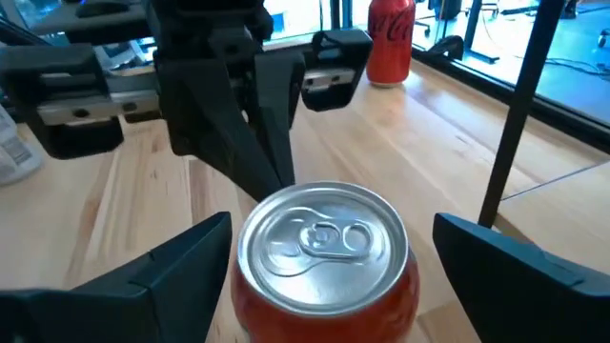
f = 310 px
(1) For this image, determine the depth of the red cola can at x=325, y=280. Use mm.
Solution: 86
(2) The gripper should point straight at the red cola can at x=325, y=280. How far must it move in each in-plane direction? Use mm.
Solution: left: 6, down: 3
